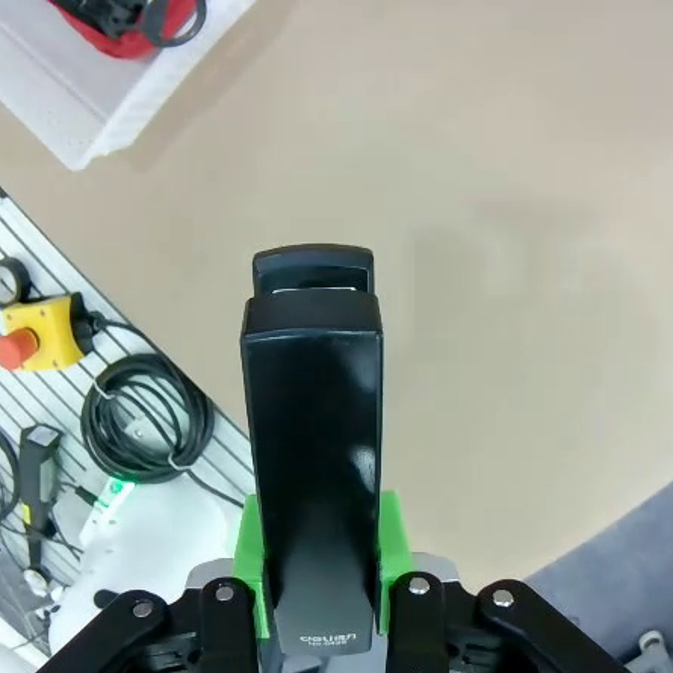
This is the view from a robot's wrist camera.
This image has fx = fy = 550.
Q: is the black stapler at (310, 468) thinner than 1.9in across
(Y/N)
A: Y
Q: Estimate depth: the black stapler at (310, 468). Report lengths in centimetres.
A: 10.7cm.
